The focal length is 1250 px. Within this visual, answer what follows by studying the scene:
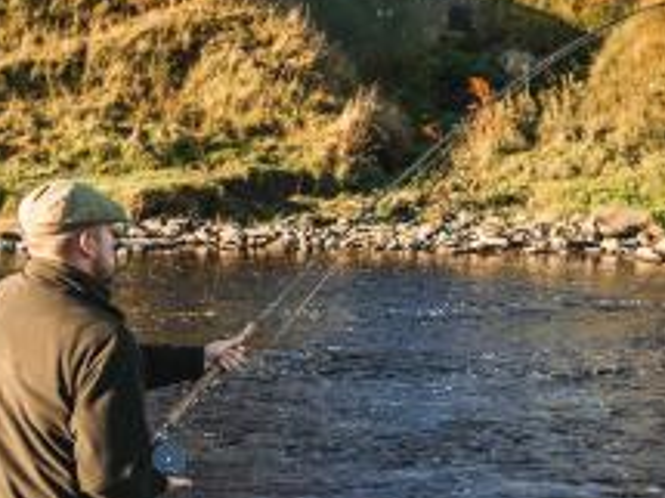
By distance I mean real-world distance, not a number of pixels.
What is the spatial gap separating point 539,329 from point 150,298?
651 cm

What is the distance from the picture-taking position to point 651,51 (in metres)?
41.8

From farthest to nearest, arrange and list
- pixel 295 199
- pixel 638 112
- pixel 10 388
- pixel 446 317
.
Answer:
pixel 638 112 → pixel 295 199 → pixel 446 317 → pixel 10 388

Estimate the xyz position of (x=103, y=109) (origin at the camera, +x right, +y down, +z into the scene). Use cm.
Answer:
(-660, -399, 3651)

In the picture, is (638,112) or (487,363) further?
(638,112)

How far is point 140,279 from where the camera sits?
74.2ft

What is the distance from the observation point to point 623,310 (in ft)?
63.0

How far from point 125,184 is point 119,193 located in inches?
43.4

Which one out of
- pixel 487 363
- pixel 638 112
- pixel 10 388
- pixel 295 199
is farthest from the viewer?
pixel 638 112

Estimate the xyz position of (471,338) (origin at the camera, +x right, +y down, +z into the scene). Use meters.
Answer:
(1.90, 1.23, 17.07)

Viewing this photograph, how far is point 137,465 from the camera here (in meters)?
4.67

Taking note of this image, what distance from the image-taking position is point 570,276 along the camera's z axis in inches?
915

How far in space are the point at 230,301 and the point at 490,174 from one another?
16.0 m

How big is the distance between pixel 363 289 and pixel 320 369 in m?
6.97

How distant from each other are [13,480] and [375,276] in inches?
748

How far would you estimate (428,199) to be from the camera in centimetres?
3278

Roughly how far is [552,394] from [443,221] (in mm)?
16927

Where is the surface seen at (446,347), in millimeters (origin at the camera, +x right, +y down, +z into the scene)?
(1506, 1307, 16442)

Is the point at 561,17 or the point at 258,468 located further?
the point at 561,17

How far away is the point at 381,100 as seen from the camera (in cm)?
3941

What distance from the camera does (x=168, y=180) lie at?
31373mm

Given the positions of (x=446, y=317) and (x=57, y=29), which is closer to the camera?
(x=446, y=317)

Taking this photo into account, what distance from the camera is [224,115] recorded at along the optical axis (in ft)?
119
